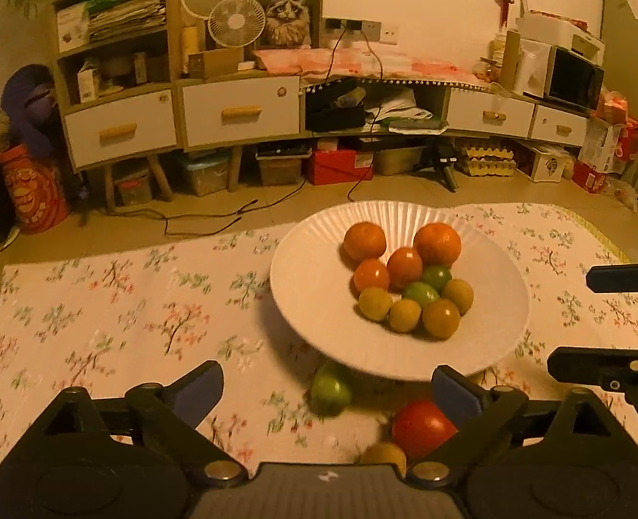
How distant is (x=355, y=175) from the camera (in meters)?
1.242

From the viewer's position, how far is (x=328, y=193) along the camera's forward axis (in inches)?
46.68

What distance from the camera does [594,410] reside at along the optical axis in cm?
6.2

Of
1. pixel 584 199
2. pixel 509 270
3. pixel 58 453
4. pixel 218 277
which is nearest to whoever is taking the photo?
pixel 58 453

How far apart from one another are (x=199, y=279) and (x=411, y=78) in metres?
1.071

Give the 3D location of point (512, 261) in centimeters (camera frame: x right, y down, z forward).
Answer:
(17.1, 0.0, 28.2)

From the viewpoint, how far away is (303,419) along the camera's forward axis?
0.211 m

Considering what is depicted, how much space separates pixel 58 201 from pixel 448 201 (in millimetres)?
1416

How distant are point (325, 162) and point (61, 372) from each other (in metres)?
1.080

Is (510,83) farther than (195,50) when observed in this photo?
Yes

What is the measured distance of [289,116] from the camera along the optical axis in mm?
1057

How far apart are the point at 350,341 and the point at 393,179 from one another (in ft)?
3.761

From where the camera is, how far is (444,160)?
48.06 inches

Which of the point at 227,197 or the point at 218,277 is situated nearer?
the point at 218,277

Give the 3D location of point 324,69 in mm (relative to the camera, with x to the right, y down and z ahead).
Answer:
(13, -597, 994)

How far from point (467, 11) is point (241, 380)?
1.666 m

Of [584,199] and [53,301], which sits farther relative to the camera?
[584,199]

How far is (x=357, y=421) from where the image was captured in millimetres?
211

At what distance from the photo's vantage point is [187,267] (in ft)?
1.065

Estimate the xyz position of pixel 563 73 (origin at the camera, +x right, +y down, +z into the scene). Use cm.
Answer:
(105.5, -84.5, 111.2)

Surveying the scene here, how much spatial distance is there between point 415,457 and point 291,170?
1119 millimetres

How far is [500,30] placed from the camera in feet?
4.064

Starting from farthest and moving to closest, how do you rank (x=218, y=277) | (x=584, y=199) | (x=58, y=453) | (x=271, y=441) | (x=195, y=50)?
(x=584, y=199)
(x=195, y=50)
(x=218, y=277)
(x=271, y=441)
(x=58, y=453)
